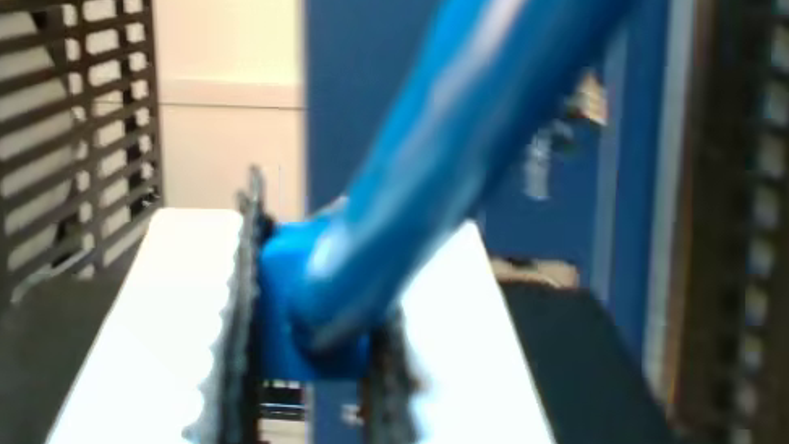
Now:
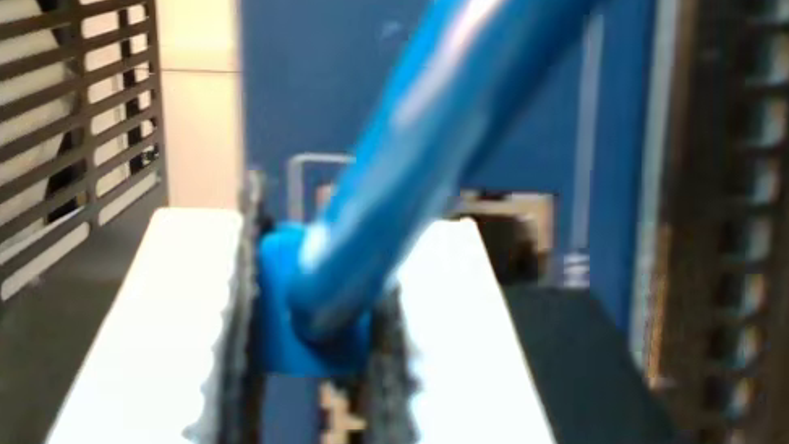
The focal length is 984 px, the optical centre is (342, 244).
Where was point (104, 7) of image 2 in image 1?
[104, 25]
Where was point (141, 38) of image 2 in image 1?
[140, 58]
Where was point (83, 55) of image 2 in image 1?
[84, 72]
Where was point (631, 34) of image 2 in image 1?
[645, 78]
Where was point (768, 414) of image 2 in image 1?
[765, 417]
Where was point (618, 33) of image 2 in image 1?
[634, 76]
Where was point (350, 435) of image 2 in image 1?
hidden
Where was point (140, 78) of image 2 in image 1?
[136, 95]
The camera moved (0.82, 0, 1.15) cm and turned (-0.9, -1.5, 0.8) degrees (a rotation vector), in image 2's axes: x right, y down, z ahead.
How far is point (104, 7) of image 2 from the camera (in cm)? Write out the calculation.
Match in image 1: (104, 25)
Lens distortion: small
Without the rotation = (104, 25) rotated by (0.9, 1.5, -0.8) degrees = (127, 13)
Disparity in x = 127 − 104 = 23 px
Pixels from centre = 127 − 342 = -215 px
Depth = (focal length × move right − pixels from centre × move ahead) / disparity = (984 × 0.82 − (-215) × 1.15) / 23 = (806.88 − (-247.25)) / 23 = 1054.13 / 23 = 45.8 cm
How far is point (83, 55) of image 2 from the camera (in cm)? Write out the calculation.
Match in image 1: (84, 72)
Lens distortion: small
Without the rotation = (84, 72) rotated by (0.9, 1.5, -0.8) degrees = (108, 61)
Disparity in x = 108 − 83 = 25 px
Pixels from centre = 108 − 342 = -234 px
Depth = (focal length × move right − pixels from centre × move ahead) / disparity = (984 × 0.82 − (-234) × 1.15) / 25 = (806.88 − (-269.1)) / 25 = 1075.98 / 25 = 43.0 cm
